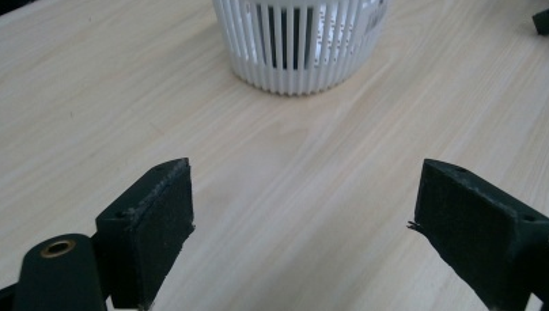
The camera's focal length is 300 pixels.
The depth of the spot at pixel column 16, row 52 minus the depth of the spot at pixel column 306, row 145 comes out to 3 inches.
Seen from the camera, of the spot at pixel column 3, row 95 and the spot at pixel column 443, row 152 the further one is the spot at pixel column 3, row 95.
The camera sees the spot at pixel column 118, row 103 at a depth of 10 inches.
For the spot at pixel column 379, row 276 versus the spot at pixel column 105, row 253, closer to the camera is the spot at pixel column 105, row 253.
